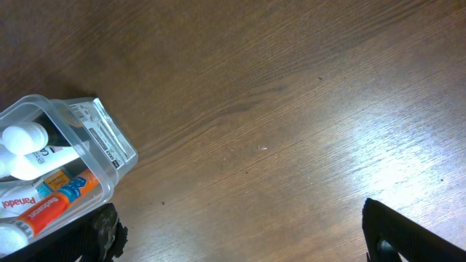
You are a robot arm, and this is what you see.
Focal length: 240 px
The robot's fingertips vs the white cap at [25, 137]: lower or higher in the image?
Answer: The robot's fingertips are lower in the image.
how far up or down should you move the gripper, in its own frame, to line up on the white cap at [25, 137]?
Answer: The up/down offset of the white cap at [25, 137] from the tool axis, in the end effector's frame, is 2.8 cm down.
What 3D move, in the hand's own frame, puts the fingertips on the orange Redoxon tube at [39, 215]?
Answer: Go 21.1 cm left, 12.1 cm down and 12.1 cm forward.
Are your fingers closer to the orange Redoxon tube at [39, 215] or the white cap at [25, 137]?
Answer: It's the white cap that's closer.
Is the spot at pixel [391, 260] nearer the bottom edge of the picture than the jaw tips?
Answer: Yes.
